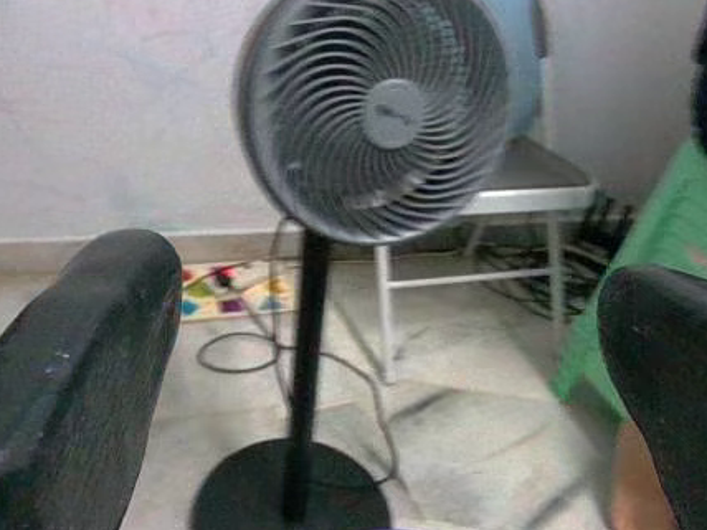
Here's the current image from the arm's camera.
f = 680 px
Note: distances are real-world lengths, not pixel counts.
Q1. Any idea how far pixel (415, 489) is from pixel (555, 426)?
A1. roughly 12.6 inches

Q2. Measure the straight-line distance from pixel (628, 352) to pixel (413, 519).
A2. Roughly 38.8 inches in a straight line.

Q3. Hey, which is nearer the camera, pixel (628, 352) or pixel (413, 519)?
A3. Should be pixel (628, 352).

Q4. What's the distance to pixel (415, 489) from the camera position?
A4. The depth is 41.5 inches.

